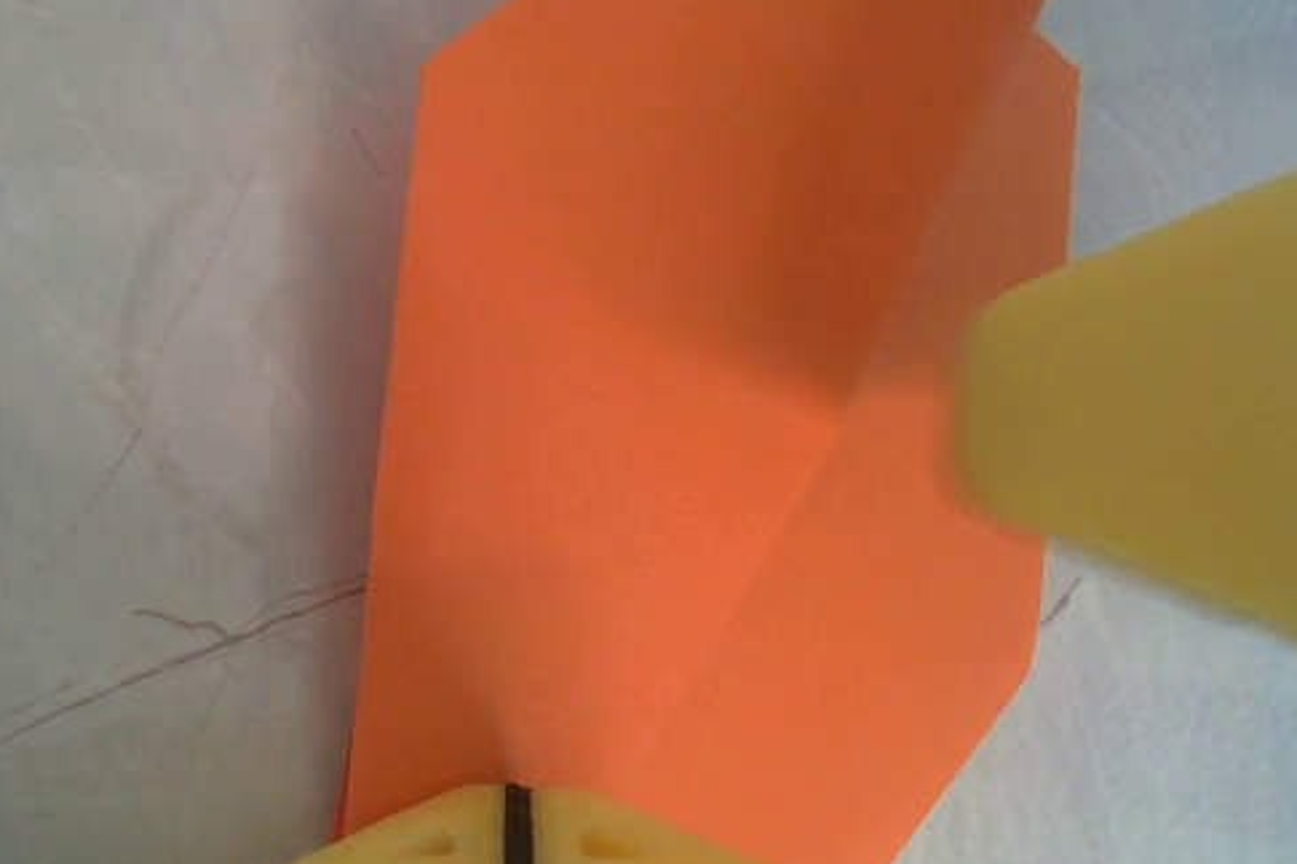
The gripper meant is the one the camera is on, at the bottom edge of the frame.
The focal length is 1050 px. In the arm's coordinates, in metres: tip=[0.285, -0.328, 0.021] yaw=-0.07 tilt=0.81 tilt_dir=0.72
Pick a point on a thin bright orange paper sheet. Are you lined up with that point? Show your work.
Thin bright orange paper sheet: pixel (683, 581)
Spot straight below the gripper: (489, 838)
Offset right in the image ~ 0.021 m
Offset up in the image ~ 0.023 m
Image right, in the arm's axes = (cos(yaw), sin(yaw)) = (cos(-0.07), sin(-0.07)) = (0.998, -0.070)
Image up, in the arm's axes = (-sin(yaw), cos(yaw)) = (0.070, 0.998)
Move = offset right * image right + offset up * image up = 0.021 * (0.998, -0.070) + 0.023 * (0.070, 0.998) = (0.023, 0.021) m
New position = tip + move = (0.285, -0.328) + (0.023, 0.021) = (0.308, -0.307) m
Distance to move = sqrt(0.023**2 + 0.021**2) = 0.031 m
Lined up (within 0.02 m)? 0.031 >= 0.02, so no
